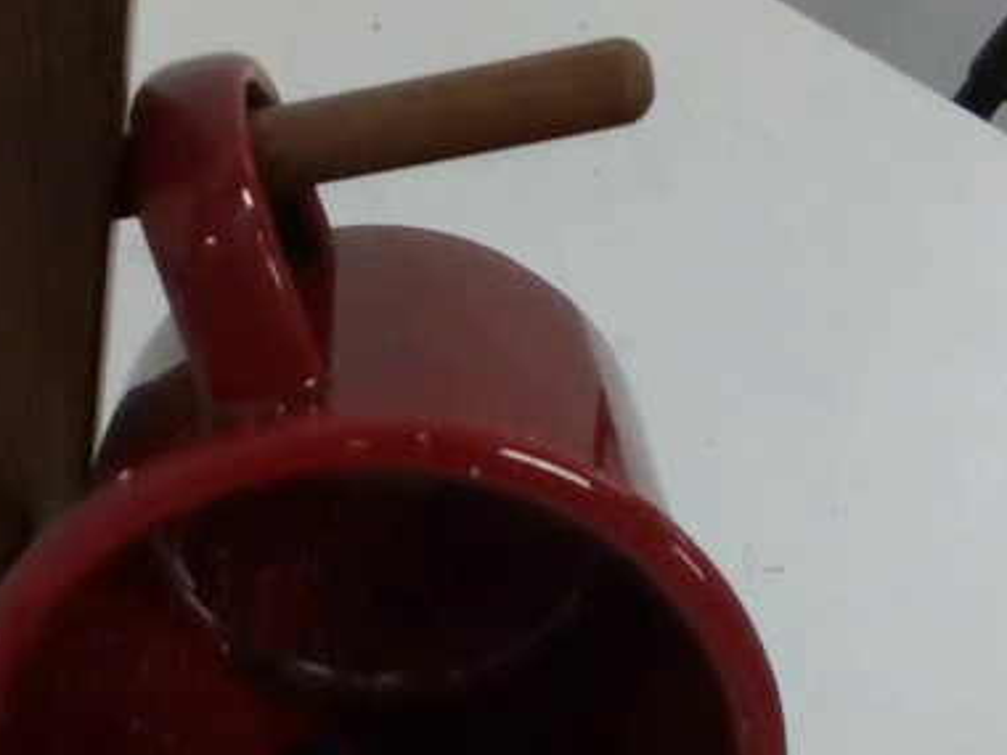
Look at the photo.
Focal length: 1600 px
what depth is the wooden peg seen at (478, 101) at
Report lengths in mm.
171
